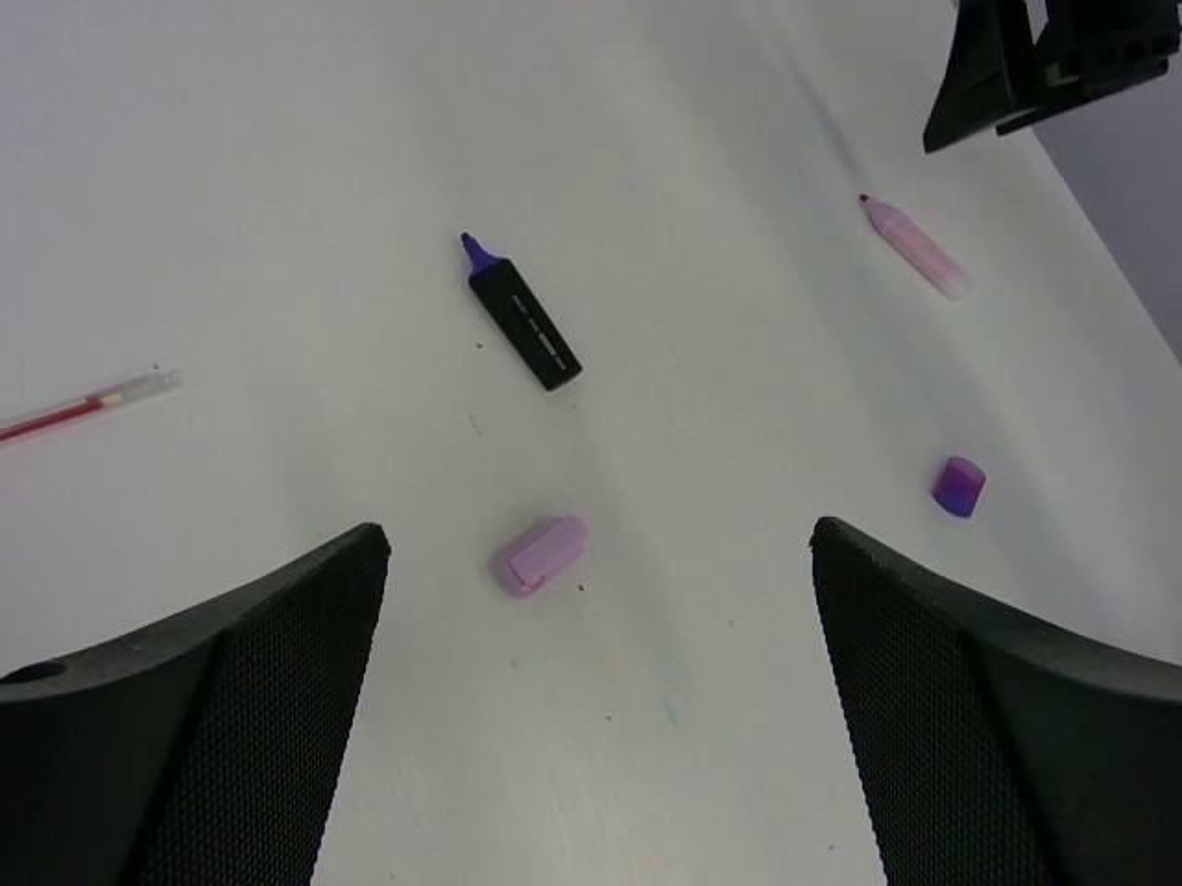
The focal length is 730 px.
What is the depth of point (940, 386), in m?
0.487
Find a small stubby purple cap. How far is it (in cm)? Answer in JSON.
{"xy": [551, 545], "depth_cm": 34.4}
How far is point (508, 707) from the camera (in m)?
0.325
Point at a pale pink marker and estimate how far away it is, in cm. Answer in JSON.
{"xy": [896, 229], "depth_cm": 52.3}
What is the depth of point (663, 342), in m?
0.423
